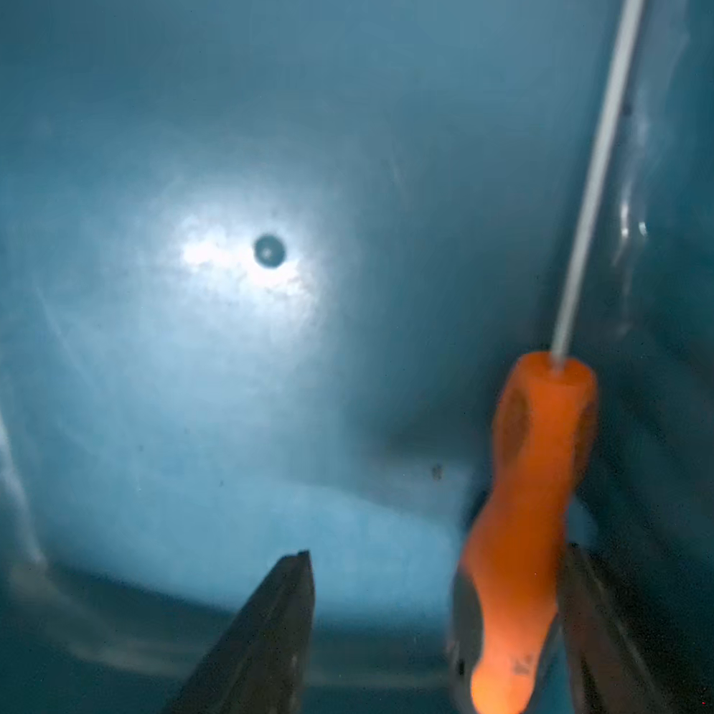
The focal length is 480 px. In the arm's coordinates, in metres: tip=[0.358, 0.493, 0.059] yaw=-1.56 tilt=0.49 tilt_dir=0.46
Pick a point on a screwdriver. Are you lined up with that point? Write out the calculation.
Screwdriver: at (530, 481)
Going straight down, the gripper lands at: (454, 525)
Error right in the image ≈ 0.018 m
Error up in the image ≈ 0.020 m
Image right, in the arm's axes = (cos(yaw), sin(yaw)) = (cos(-1.56), sin(-1.56)) = (0.011, -1.000)
Image up, in the arm's axes = (-sin(yaw), cos(yaw)) = (1.000, 0.011)
Move = error right × image right + error up × image up = 0.018 × (0.011, -1.000) + 0.020 × (1.000, 0.011) = (0.020, -0.018) m
New position = tip + move = (0.358, 0.493) + (0.020, -0.018) = (0.378, 0.475) m
Distance to move = √(0.020² + (-0.018)²) = 0.027 m
Lined up (within 0.02 m)? 0.027 ≥ 0.02, so no
